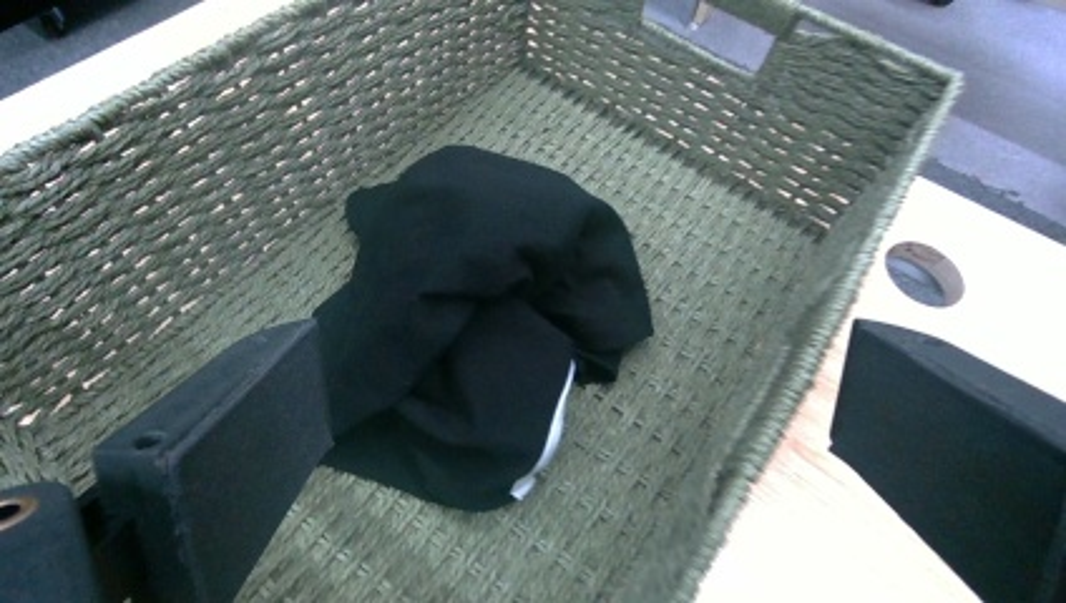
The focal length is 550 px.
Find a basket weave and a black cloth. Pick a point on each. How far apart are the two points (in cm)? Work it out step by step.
Basket weave: at (179, 244), depth ≈ 25.8 cm
Black cloth: at (494, 295), depth ≈ 21.4 cm
Offset across the image ≈ 15.4 cm
Depth offset = 25.8 - 21.4 = 4.4 cm
Distance = √(offset across the image² + depth offset²) = √(15.4² + 4.4²) = 16.0 cm
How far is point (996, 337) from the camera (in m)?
0.318
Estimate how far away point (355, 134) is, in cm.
30.9
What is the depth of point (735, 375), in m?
0.289
